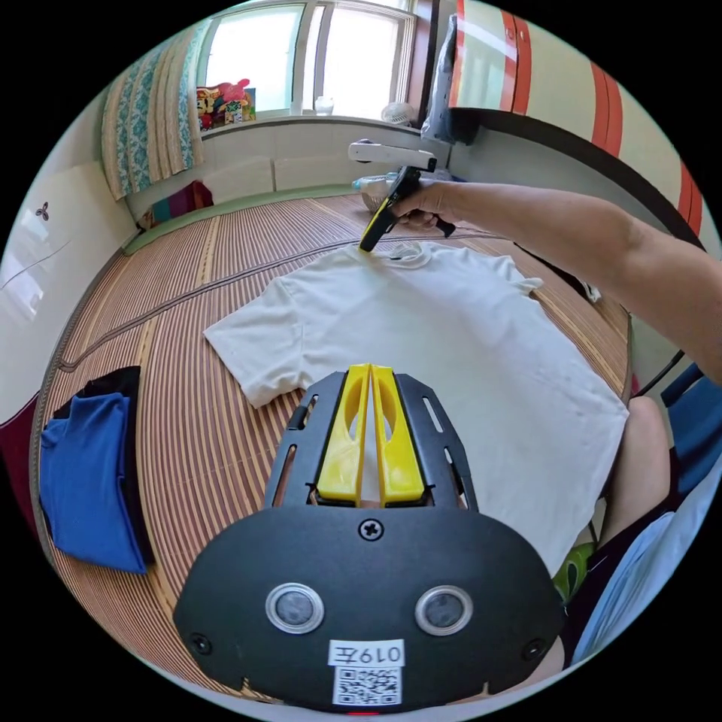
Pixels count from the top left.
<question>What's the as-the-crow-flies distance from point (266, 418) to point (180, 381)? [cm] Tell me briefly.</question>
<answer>Around 16.4 cm.</answer>
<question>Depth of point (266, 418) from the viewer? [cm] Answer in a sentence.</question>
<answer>The depth is 23.1 cm.</answer>
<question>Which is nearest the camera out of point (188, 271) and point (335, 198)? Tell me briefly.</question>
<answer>Point (188, 271), I think.</answer>
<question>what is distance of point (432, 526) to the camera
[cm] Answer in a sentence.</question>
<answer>Point (432, 526) sits about 4.5 cm away.</answer>
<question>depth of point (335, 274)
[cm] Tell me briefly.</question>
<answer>38.2 cm, roughly.</answer>
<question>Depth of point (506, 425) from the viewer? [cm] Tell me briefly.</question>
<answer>24.5 cm from the camera.</answer>
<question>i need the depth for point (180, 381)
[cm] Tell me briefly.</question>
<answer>Roughly 24.7 cm from the viewpoint.</answer>
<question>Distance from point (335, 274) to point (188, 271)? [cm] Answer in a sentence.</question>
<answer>My estimate is 43.6 cm.</answer>
